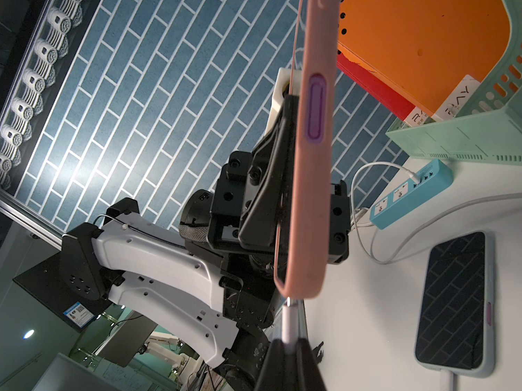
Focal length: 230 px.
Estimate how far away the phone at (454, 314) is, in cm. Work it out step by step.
Actual span ≈ 14.4 cm
Edge pixels: (454, 238), (454, 372)
Apparent span = 372 − 238 = 134 px
Depth = focal length × actual span / apparent span = 230 × 14.4 / 134 = 24.7 cm
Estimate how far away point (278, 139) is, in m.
0.11
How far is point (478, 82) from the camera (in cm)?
32.2
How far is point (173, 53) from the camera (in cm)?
59.1
